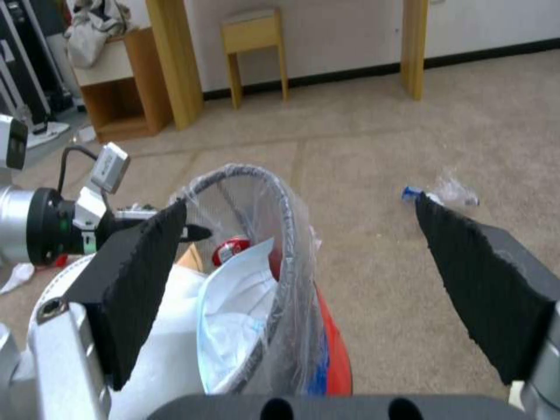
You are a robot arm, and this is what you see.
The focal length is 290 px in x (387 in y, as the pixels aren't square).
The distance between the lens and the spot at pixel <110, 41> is 1.51 m.
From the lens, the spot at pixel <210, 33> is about 1.89 m away.
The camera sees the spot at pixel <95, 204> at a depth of 0.32 m.
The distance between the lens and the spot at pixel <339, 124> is 1.37 m.
